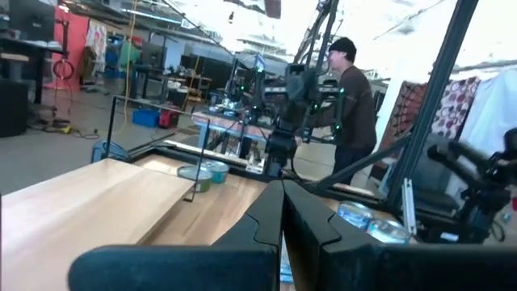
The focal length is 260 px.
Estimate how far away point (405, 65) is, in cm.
410.0
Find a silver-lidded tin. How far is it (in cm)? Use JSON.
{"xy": [386, 229], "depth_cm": 57.0}
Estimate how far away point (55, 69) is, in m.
3.780
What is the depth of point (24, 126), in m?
2.906
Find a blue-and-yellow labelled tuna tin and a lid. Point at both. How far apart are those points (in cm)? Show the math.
Blue-and-yellow labelled tuna tin: at (356, 213), depth ≈ 62.1 cm
Lid: at (187, 170), depth ≈ 62.4 cm
Offset across the image ≈ 41.5 cm
Depth offset = 62.4 - 62.1 = 0.3 cm
Distance = √(offset across the image² + depth offset²) = √(41.5² + 0.3²) = 41.5 cm
